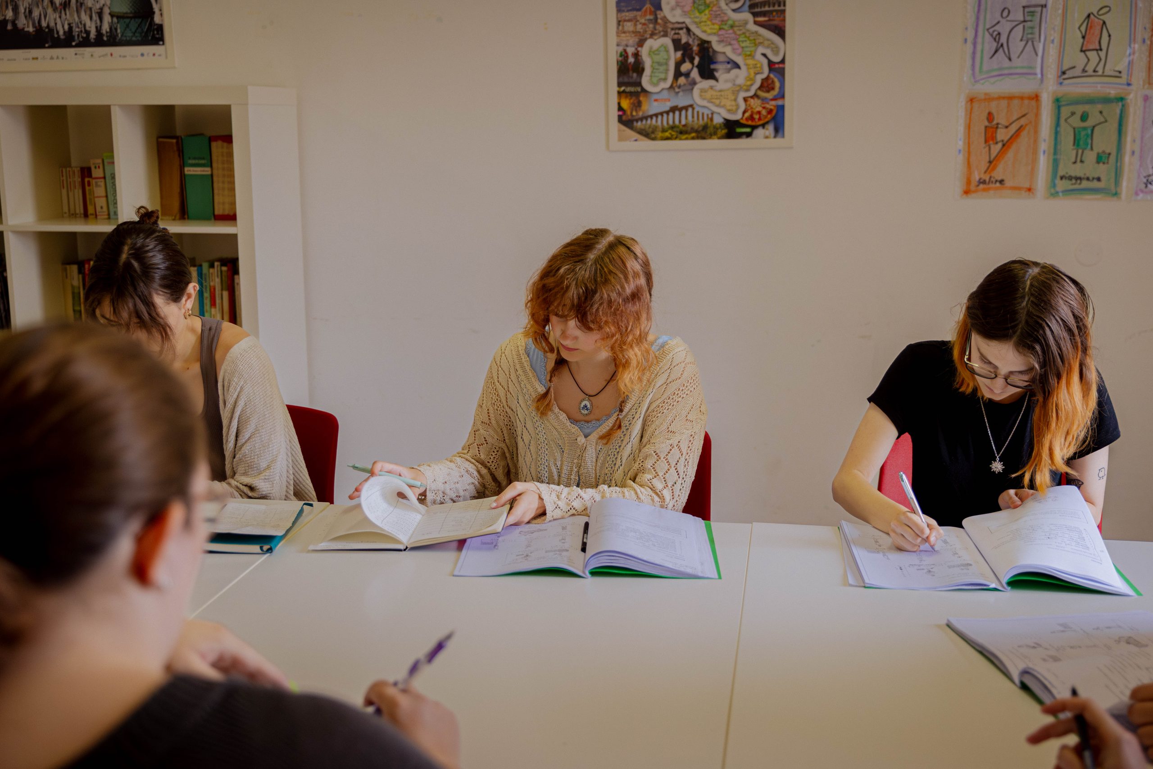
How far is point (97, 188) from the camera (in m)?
3.123
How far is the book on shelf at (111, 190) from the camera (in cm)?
307.8
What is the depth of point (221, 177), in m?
3.035
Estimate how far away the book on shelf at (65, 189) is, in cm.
320.3
